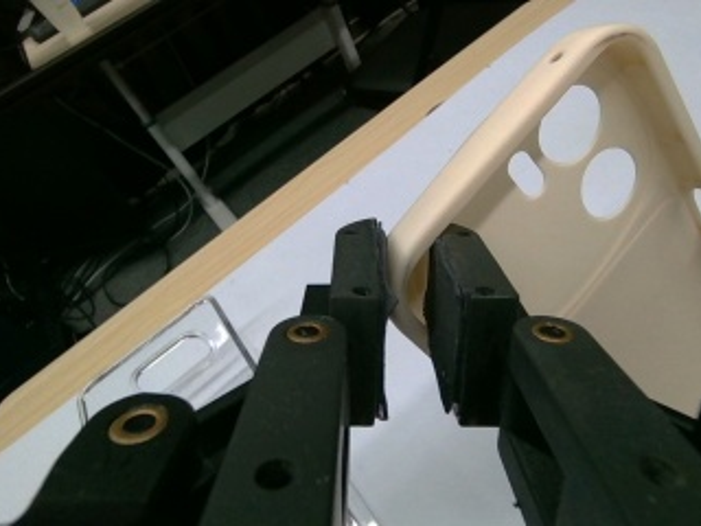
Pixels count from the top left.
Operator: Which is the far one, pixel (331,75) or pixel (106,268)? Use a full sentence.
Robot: Ranking pixel (331,75) and pixel (106,268) by depth, the farther comes out as pixel (331,75).
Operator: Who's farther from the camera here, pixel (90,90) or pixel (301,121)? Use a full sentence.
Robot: Of pixel (90,90) and pixel (301,121), the more remote from the camera is pixel (301,121).
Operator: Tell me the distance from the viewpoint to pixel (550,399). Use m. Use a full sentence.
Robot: The camera sees pixel (550,399) at a depth of 0.06 meters.
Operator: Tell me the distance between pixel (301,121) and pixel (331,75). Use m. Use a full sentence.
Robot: Taking depth into account, pixel (301,121) and pixel (331,75) are 0.33 meters apart.
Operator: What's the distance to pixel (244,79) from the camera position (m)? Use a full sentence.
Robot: Judging by eye, pixel (244,79) is 1.65 meters from the camera.
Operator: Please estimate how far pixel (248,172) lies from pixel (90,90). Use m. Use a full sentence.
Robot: The segment joining pixel (248,172) and pixel (90,90) has a length of 0.57 meters.
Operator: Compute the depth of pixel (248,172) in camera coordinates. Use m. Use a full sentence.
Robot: Looking through the camera, pixel (248,172) is about 1.85 meters away.
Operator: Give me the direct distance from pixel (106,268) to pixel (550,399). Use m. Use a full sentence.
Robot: In the real scene, pixel (106,268) and pixel (550,399) are separated by 1.92 meters, point to point.
